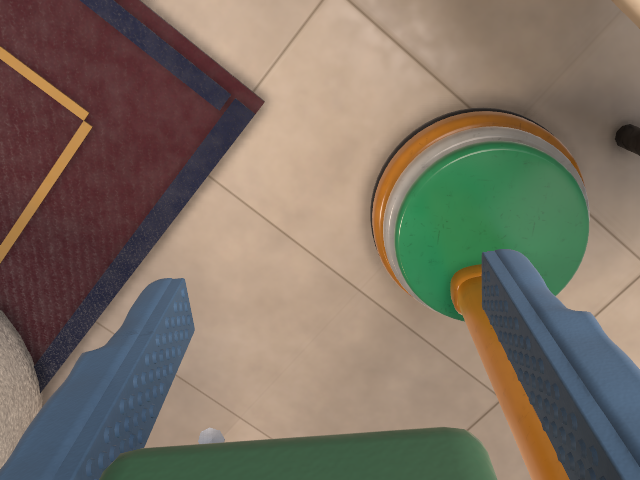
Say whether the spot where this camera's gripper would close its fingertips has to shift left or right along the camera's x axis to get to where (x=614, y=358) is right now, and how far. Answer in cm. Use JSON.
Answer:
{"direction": "right", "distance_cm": 4.9}

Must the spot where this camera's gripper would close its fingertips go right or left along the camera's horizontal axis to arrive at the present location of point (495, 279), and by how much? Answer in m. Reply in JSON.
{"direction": "right", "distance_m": 0.039}

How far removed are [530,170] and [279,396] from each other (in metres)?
0.799

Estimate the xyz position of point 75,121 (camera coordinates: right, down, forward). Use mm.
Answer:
(-494, -240, 1219)

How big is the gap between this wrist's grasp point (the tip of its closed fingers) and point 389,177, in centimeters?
100.3

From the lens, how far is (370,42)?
1167 mm

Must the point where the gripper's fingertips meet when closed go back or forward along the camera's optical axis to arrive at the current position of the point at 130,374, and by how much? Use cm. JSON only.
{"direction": "back", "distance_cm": 4.6}

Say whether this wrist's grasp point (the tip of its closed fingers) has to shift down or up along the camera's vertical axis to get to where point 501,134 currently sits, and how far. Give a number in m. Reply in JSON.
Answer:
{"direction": "up", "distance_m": 0.201}

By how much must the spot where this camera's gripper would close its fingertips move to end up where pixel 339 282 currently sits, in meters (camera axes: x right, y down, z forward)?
(0.040, 0.081, 1.182)

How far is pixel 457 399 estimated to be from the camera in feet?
4.771

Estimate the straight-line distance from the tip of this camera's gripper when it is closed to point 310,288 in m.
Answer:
1.193

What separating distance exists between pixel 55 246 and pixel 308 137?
1.982 feet

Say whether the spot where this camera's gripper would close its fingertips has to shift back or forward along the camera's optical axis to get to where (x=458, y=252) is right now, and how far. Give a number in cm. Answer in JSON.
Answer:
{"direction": "forward", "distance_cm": 93.5}

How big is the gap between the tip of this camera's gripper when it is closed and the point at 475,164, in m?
0.928

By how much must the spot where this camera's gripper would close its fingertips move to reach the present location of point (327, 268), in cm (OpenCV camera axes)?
(1.3, 4.9, 117.1)

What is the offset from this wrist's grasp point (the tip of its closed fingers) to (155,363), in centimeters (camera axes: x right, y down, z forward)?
(-4.1, 1.4, -3.1)

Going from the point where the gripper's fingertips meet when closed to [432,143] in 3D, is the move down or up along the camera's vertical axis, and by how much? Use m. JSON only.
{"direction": "up", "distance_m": 0.194}

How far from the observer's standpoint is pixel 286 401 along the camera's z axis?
146.7 centimetres

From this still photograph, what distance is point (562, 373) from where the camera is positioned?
107 mm

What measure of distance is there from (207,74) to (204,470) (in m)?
1.203
